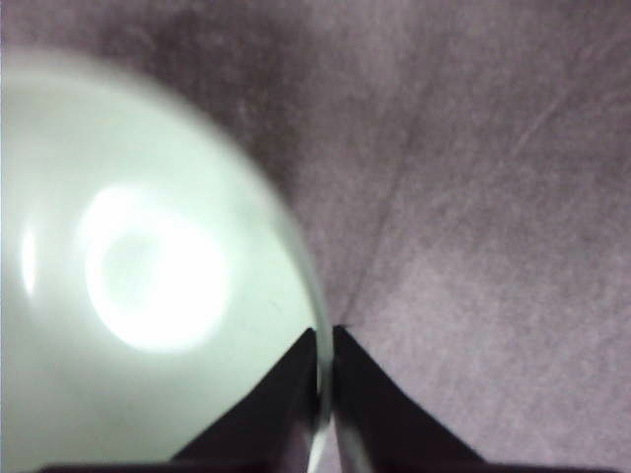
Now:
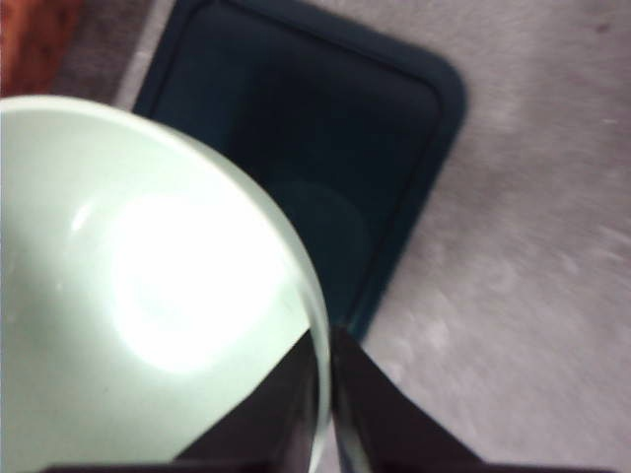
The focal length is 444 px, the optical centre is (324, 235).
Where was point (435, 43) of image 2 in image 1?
out of view
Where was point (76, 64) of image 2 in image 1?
out of view
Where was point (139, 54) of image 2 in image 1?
out of view
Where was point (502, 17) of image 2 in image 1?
out of view
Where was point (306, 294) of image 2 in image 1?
moved
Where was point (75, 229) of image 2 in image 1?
out of view
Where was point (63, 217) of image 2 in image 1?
out of view
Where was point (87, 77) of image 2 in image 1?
out of view
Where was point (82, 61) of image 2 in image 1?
out of view
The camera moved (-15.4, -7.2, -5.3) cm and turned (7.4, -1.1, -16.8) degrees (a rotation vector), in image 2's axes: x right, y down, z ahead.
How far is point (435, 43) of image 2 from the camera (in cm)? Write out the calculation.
Same point in image 1: out of view, so can't triangulate
Estimated depth ~ 21.6 cm
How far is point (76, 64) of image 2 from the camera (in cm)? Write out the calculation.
Same point in image 1: out of view, so can't triangulate
Estimated depth ~ 24.5 cm
